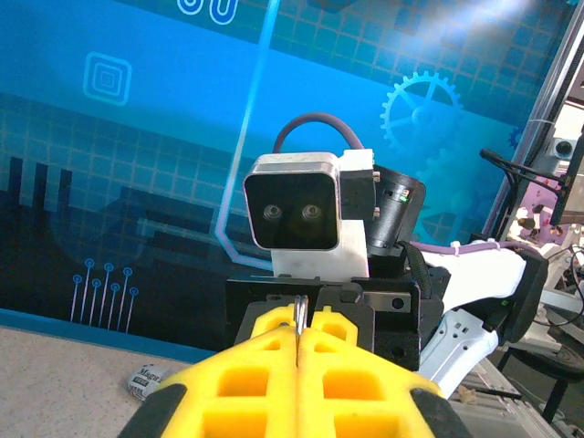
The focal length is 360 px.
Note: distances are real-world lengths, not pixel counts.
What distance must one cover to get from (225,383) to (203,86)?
616 millimetres

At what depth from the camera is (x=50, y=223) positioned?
0.661 metres

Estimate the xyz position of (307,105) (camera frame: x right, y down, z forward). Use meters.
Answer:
(0.028, -0.201, 0.631)

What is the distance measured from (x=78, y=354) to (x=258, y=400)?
0.708 metres

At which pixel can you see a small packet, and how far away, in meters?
[146, 381], 0.564 meters

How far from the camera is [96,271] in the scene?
0.690 metres

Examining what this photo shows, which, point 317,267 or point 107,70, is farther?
point 107,70

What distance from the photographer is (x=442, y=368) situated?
1.440ft

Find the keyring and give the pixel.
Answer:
(299, 313)

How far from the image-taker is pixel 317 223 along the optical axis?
166mm

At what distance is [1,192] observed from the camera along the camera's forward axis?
641 mm

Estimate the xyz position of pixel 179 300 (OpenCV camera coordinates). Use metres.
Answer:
(-0.227, 0.166, 0.716)

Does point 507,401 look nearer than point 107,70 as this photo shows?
No

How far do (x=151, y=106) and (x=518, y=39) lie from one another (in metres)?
0.659

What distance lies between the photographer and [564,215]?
0.520 m

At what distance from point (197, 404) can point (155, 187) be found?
0.647 m

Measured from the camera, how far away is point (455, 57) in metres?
0.625

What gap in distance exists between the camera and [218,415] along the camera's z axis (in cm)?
5.8

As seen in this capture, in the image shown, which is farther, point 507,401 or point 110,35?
point 507,401
